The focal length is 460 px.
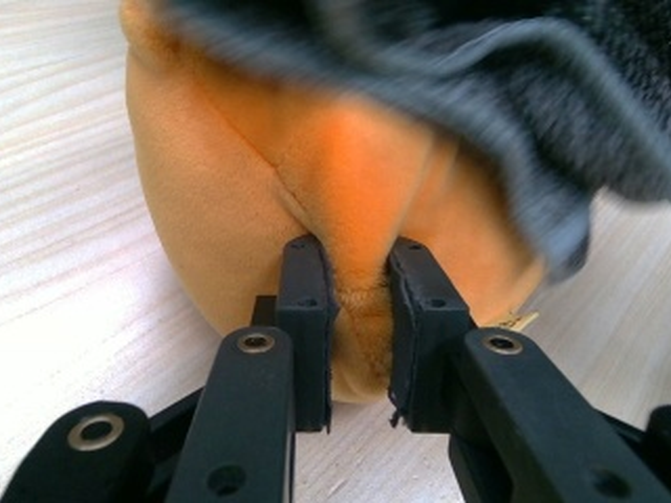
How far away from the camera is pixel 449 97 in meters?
0.091

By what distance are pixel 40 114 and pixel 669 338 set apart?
30.2 cm

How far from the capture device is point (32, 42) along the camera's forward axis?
0.225 meters

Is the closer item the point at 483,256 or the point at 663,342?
the point at 483,256

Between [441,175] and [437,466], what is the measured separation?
0.102m

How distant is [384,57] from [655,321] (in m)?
0.201

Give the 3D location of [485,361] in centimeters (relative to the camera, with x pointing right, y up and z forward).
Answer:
(2.2, -1.6, 6.8)

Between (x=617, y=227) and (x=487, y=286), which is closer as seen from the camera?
(x=487, y=286)

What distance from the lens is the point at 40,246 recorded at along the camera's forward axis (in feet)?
0.525

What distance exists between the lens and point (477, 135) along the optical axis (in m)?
0.094

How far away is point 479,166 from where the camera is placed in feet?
0.331

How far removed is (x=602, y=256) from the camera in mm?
235

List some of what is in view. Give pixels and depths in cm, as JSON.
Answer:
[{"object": "toy", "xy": [290, 189], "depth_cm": 9.6}]

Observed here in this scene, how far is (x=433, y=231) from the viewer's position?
10.6 centimetres

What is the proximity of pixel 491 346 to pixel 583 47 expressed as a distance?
6.3 cm

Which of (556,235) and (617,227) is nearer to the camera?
(556,235)

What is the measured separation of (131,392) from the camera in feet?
0.457

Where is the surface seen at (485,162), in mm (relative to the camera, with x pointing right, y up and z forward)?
(32, 19, 100)
